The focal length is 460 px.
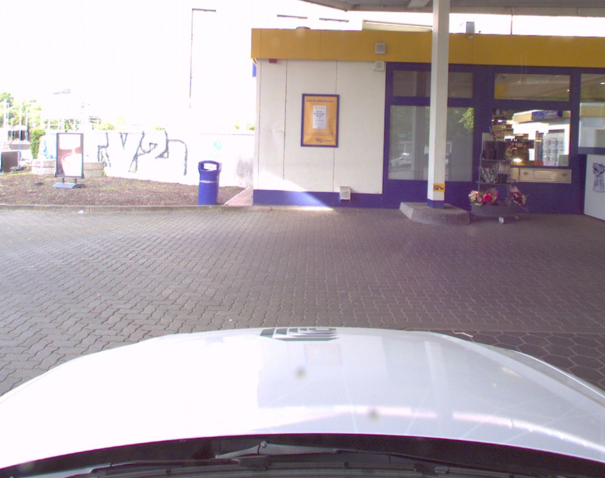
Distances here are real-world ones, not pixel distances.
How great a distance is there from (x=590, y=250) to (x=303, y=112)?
17.5 ft

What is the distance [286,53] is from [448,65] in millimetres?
3235

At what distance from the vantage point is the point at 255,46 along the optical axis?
343 inches

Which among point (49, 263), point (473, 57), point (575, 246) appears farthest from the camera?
point (473, 57)

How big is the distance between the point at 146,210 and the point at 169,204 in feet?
1.86

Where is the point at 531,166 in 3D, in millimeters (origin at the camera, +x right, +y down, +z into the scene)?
(4542, -1440, 9236)

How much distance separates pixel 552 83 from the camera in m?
10.7

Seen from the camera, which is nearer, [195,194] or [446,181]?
[446,181]

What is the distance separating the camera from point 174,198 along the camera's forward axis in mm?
10592

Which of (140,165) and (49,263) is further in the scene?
(140,165)

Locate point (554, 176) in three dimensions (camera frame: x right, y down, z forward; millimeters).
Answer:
(4981, -1233, 9258)

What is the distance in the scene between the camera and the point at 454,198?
938 centimetres

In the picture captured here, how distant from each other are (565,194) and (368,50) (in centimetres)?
484

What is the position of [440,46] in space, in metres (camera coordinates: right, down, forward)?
(2.49, -3.41, 7.95)

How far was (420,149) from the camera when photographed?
30.5 feet

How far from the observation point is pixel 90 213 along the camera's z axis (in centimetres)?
942

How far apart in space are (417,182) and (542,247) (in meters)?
3.04

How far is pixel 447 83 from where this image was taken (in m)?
8.97

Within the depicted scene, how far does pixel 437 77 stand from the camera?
26.5ft

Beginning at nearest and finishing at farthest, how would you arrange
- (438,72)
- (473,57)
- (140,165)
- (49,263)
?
(49,263)
(438,72)
(473,57)
(140,165)

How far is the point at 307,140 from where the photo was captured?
9.15m

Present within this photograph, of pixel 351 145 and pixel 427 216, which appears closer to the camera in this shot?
pixel 427 216

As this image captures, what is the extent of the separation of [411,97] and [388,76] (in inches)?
24.6
